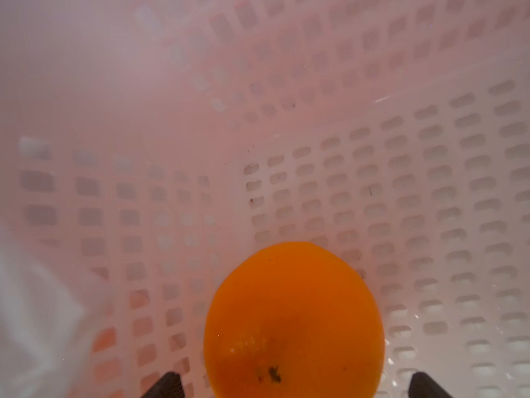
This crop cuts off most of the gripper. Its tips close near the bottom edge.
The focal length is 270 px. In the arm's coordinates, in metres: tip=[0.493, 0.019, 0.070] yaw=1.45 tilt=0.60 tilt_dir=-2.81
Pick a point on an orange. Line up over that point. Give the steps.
Orange: at (293, 328)
Where the gripper would land: (295, 387)
Offset right in the picture ≈ 0.001 m
Offset up in the picture ≈ 0.020 m
Picture right, in the arm's axes = (cos(yaw), sin(yaw)) = (cos(1.45), sin(1.45)) = (0.121, 0.993)
Picture up, in the arm's axes = (-sin(yaw), cos(yaw)) = (-0.993, 0.121)
Move = offset right × picture right + offset up × picture up = 0.001 × (0.121, 0.993) + 0.020 × (-0.993, 0.121) = (-0.020, 0.003) m
New position = tip + move = (0.493, 0.019) + (-0.020, 0.003) = (0.473, 0.022) m
Length of the move = √((-0.020)² + 0.003²) = 0.02022 m
Already lined up (within 0.02 m)? 0.02022 ≥ 0.02, so no
